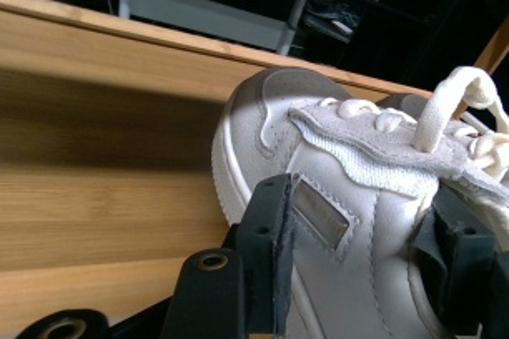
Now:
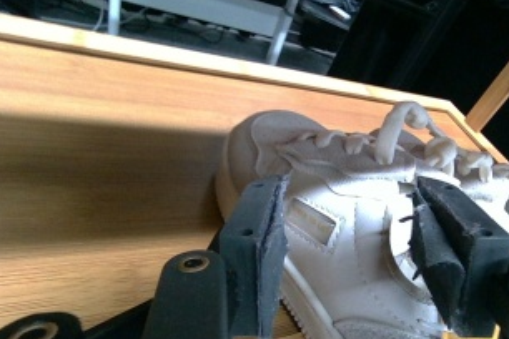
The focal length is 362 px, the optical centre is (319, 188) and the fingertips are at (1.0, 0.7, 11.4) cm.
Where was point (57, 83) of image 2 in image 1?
[52, 48]
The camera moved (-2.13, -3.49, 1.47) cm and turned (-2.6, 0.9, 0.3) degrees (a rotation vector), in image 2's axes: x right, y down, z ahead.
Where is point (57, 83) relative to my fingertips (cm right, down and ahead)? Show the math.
In image 1: (52, 48)
Lens distortion: small
With the camera's turn undone = (52, 48) rotated by (2.6, -0.9, -0.3) degrees = (37, 28)
Parallax in y = 28 - 83 = -55 px
Pixels from centre = 28 - 188 = -160 px
Depth = (focal length × move down - pixels from centre × move ahead) / parallax = (362 × (-3.49) - (-160) × 1.47) / (-55) = (-1263.38 - (-235.2)) / (-55) = -1028.18 / (-55) = 18.7 cm
Right of the camera = (x - centre x) × depth / focal length = (57 - 319) × 18.7 / 362 = -13.5 cm
Down from the camera = (y - centre y) × depth / focal length = (83 - 188) × 18.7 / 362 = -5.4 cm
From the fingertips = (right, down, depth) - fingertips = (-13.5, -5.4, 18.7) - (1.0, 0.7, 11.4) = (-14.5, -6.1, 7.3) cm
Between the fingers? no
